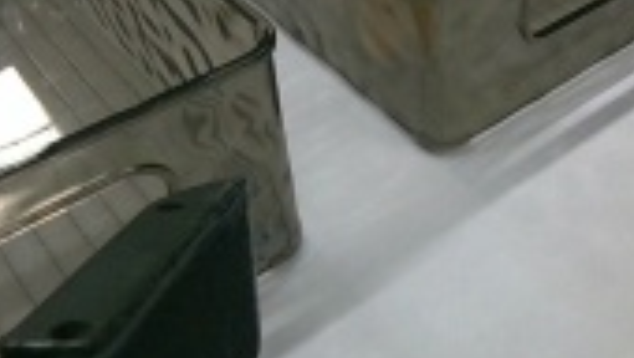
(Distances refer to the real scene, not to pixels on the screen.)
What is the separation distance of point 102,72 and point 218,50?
0.094 m

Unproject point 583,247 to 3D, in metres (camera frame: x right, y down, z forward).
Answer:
(0.079, 0.021, 0.231)

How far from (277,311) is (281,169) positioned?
4.1 cm

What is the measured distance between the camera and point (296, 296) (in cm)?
23.3

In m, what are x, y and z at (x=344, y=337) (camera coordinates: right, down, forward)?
(0.008, 0.043, 0.221)

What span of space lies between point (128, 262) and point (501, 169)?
0.192 m

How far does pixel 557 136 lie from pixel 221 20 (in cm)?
11.9

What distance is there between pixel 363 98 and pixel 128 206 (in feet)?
0.280

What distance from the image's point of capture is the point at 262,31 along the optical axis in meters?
0.194

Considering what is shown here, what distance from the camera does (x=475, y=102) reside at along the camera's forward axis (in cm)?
25.4

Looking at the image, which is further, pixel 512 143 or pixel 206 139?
pixel 512 143

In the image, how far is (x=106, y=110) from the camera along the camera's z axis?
0.966 ft

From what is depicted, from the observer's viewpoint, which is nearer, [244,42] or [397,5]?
[244,42]

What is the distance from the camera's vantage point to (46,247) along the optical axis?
9.97 inches

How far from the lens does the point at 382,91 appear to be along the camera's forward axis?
0.890 ft

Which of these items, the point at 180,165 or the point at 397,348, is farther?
the point at 397,348

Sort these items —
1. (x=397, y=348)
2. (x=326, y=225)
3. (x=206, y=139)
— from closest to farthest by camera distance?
(x=206, y=139) < (x=397, y=348) < (x=326, y=225)

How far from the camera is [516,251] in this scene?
0.233 m

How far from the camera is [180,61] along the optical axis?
0.855 ft

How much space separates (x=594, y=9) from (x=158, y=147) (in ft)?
0.512

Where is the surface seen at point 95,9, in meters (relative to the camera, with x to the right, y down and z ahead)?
(-0.079, -0.063, 0.317)

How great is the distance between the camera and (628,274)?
0.222 m

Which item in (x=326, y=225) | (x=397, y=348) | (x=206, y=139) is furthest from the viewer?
(x=326, y=225)
